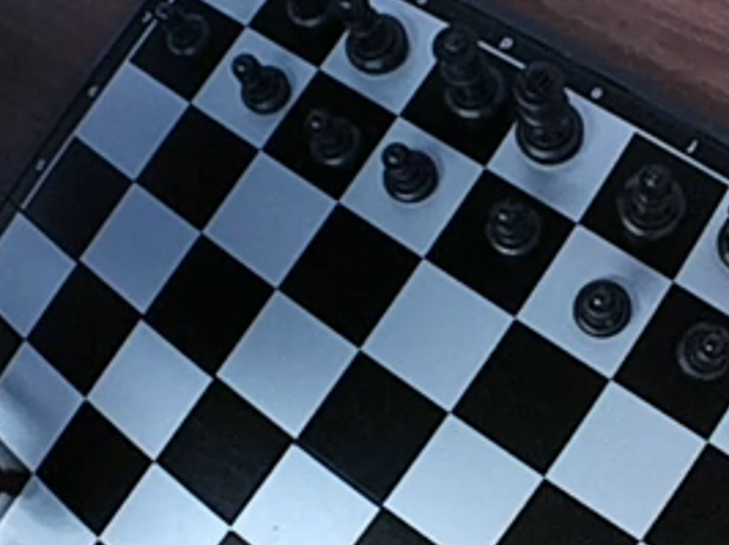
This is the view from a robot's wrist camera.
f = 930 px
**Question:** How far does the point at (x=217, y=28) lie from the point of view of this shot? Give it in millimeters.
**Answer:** 300 mm.

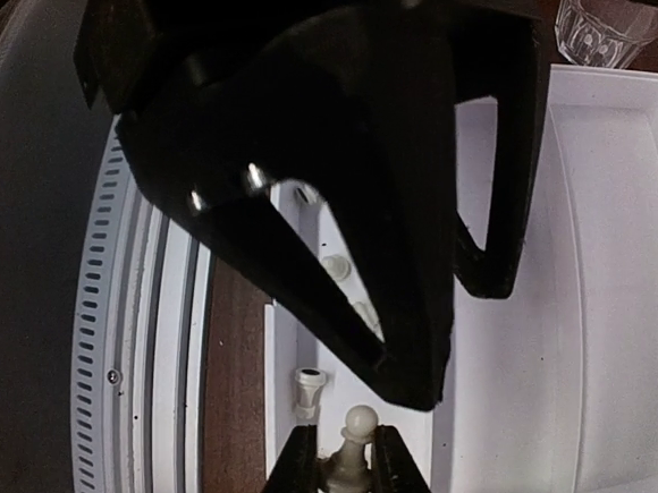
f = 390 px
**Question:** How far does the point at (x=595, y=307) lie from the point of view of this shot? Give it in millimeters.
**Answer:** 191 mm.

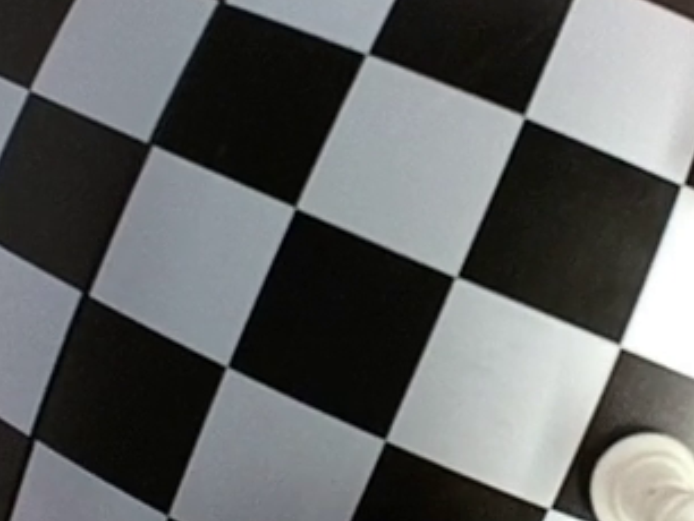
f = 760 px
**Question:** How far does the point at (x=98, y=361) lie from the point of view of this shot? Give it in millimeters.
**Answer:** 142 mm.

